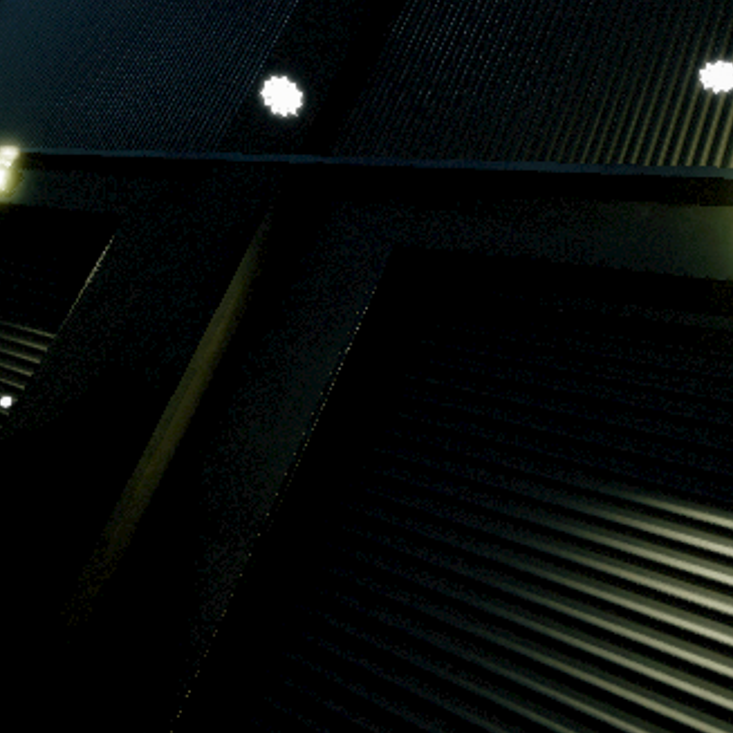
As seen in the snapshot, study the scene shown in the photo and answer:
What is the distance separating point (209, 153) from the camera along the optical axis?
617 cm

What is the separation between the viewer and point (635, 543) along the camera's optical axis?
12.4 feet

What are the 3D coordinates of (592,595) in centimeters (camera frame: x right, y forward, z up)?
(121, 377, -121)

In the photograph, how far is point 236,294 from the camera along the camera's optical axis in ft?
17.7

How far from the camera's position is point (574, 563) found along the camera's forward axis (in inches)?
153

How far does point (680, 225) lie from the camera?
4.04m

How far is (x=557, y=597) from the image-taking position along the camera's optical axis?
12.7 feet

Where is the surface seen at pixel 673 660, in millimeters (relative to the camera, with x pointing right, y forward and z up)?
(1508, 3469, -1433)

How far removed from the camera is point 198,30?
777cm

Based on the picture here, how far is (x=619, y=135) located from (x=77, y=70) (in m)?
6.92

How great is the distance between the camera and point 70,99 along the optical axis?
8464 mm

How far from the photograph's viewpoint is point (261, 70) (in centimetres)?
684

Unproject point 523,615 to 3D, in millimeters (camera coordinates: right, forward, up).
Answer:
(863, 3906, -1350)
